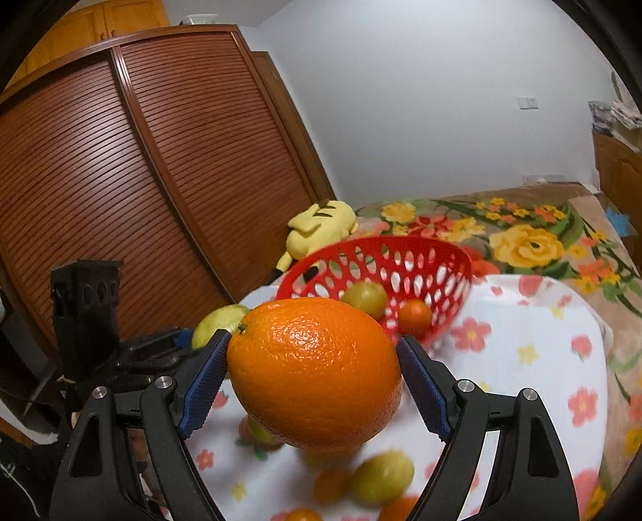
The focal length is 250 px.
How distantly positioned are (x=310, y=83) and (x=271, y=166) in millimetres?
1297

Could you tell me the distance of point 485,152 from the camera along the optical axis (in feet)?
4.612

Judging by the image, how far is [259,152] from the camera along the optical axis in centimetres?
107.1

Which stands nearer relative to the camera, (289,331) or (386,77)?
(289,331)

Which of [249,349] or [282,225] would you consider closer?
[249,349]

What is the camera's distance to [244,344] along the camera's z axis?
9.6 centimetres

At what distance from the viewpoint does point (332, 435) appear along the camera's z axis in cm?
8.2

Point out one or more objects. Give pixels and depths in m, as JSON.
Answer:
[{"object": "floral bedspread", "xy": [517, 237], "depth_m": 0.709}, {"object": "louvred wooden wardrobe", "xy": [168, 160], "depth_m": 0.739}]

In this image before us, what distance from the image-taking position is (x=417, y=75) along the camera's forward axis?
1.312 m

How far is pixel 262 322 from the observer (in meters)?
0.100

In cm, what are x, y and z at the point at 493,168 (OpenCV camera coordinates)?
(139.7, -75.8, 144.1)

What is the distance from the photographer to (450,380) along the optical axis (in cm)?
7.4

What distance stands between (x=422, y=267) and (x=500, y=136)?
182.0 cm

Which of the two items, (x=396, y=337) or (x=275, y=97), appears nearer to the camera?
(x=396, y=337)

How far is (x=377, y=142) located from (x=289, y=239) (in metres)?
1.344

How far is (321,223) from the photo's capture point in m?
1.119

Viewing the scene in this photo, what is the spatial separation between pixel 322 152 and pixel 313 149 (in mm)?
138

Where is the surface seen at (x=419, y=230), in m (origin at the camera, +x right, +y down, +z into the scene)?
(0.491, -0.166, 1.071)
